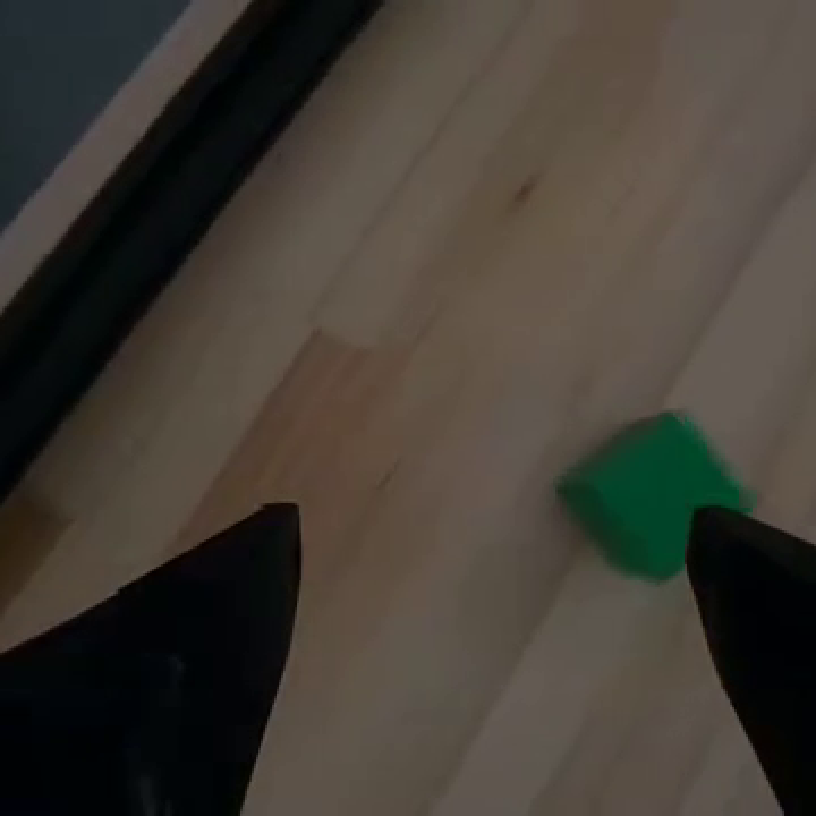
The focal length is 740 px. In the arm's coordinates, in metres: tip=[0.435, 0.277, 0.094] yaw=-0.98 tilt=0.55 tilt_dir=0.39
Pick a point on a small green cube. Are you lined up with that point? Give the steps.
Small green cube: pixel (653, 495)
Spot straight below the gripper: (440, 548)
Gap right in the image ~ 0.046 m
Gap up in the image ~ 0.011 m
Image right, in the arm's axes = (cos(yaw), sin(yaw)) = (cos(-0.98), sin(-0.98)) = (0.557, -0.830)
Image up, in the arm's axes = (-sin(yaw), cos(yaw)) = (0.830, 0.557)
Move = gap right * image right + gap up * image up = 0.046 * (0.557, -0.830) + 0.011 * (0.830, 0.557) = (0.035, -0.032) m
Goal = tip + move = (0.435, 0.277) + (0.035, -0.032) = (0.470, 0.245) m
Length of the move = sqrt(0.035**2 + (-0.032)**2) = 0.047 m
Lined up (within 0.02 m)? 0.047 >= 0.02, so no
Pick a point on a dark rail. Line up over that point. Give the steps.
Dark rail: pixel (137, 250)
Spot straight below the gripper: (440, 548)
Gap right in the image ~ -0.075 m
Gap up in the image ~ 0.070 m
Image right, in the arm's axes = (cos(yaw), sin(yaw)) = (cos(-0.98), sin(-0.98)) = (0.557, -0.830)
Image up, in the arm's axes = (-sin(yaw), cos(yaw)) = (0.830, 0.557)
Move = gap right * image right + gap up * image up = -0.075 * (0.557, -0.830) + 0.070 * (0.830, 0.557) = (0.016, 0.101) m
Goal = tip + move = (0.435, 0.277) + (0.016, 0.101) = (0.451, 0.378) m
Length of the move = sqrt(0.016**2 + 0.101**2) = 0.102 m
Lined up before moving (within 0.02 m)? 0.102 >= 0.02, so no
